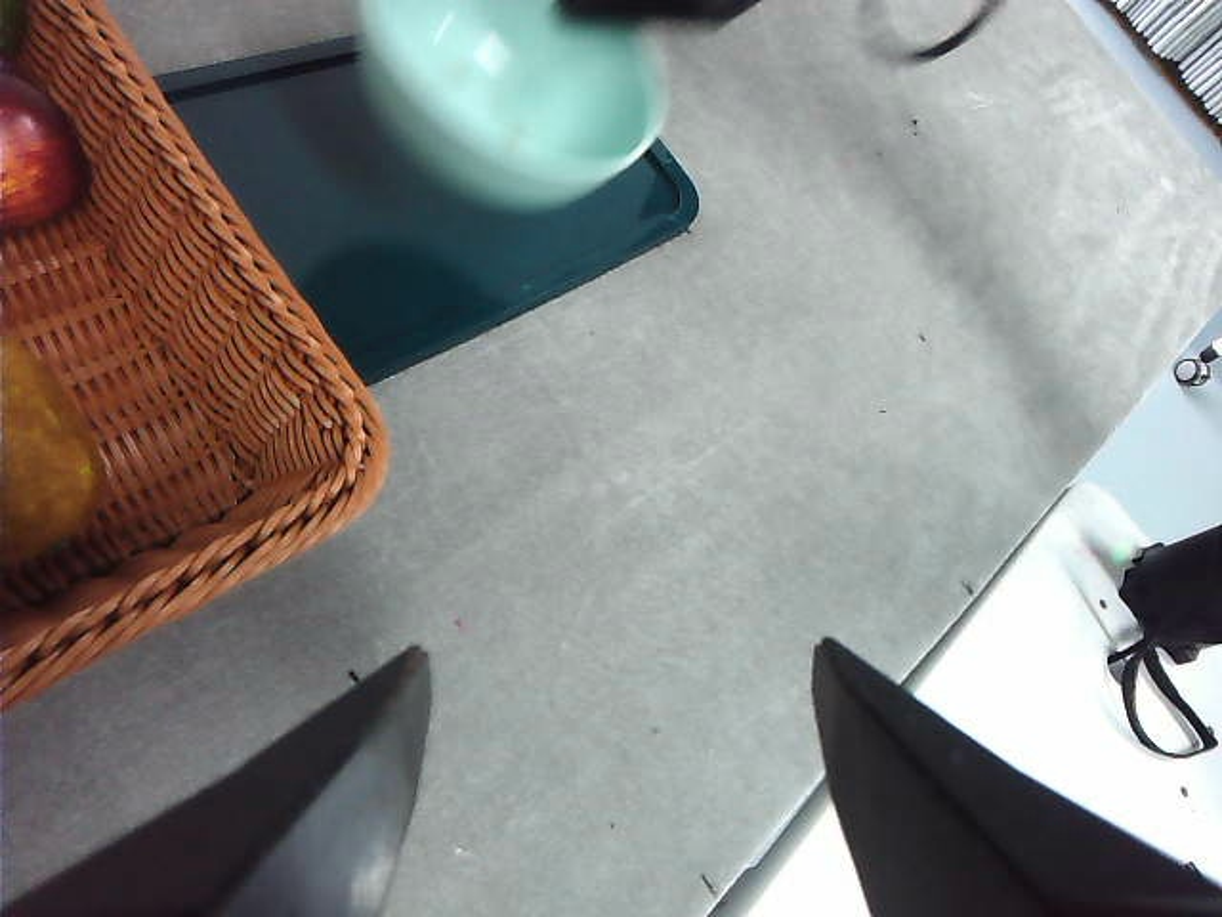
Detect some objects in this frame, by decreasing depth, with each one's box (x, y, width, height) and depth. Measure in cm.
1. dark teal tray: [160, 40, 539, 342]; 39.2 cm
2. brown wicker basket: [0, 0, 388, 707]; 32.0 cm
3. red apple: [0, 69, 88, 162]; 28.8 cm
4. yellow fruit: [0, 338, 103, 227]; 21.3 cm

